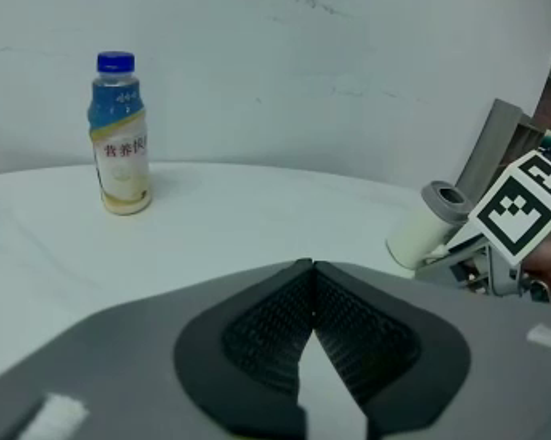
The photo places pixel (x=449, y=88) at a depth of 55.5 cm.
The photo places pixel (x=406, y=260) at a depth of 32.4 cm.
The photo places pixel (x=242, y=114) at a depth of 40.7 cm.
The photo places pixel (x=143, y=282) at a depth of 26.1 cm.
